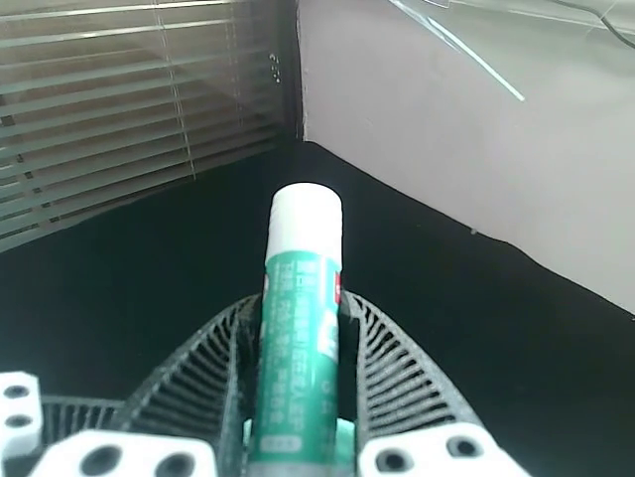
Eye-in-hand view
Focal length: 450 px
| closer one (point (501, 104), the glue stick at (303, 249)) | glue stick at (303, 249) |
| nearer to lens (point (575, 199) / point (87, 124)) | point (575, 199) |
| camera range to point (333, 339) (centimetres) | 11.8 |
| point-to-point distance point (579, 284)–the glue stick at (303, 249) (centimetres) | 44.7 |
| depth of point (385, 335) (centimetres) | 11.0 |
| estimated depth of point (579, 284) (centimetres) | 47.2 |
